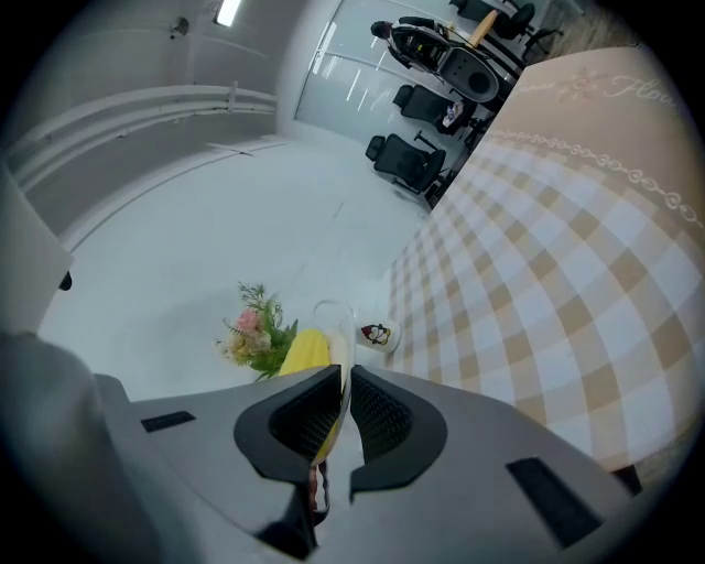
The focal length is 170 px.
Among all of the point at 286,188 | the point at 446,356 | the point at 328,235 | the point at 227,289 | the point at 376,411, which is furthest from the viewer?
the point at 286,188

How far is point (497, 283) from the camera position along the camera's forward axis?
0.599ft

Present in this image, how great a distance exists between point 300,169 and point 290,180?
256mm

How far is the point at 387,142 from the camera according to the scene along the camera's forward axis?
1.52 metres

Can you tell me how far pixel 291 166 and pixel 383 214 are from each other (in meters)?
0.85

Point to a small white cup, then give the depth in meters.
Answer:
(377,333), 0.352 meters

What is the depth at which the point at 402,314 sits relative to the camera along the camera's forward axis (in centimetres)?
40.8

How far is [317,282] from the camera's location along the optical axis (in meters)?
0.62

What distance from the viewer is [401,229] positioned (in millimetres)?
1109

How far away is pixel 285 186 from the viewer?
95.7 centimetres

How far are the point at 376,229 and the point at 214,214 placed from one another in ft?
2.93

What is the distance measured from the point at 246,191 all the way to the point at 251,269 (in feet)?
1.95

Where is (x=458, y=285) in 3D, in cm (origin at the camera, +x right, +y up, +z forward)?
(19.1, -0.9, 25.8)

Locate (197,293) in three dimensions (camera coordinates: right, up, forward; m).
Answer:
(-0.513, -0.044, 0.445)

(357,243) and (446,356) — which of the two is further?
(357,243)

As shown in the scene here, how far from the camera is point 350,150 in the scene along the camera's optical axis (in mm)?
1812

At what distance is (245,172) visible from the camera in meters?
0.93

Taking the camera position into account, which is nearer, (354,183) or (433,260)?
(433,260)

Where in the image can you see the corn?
(307, 354)
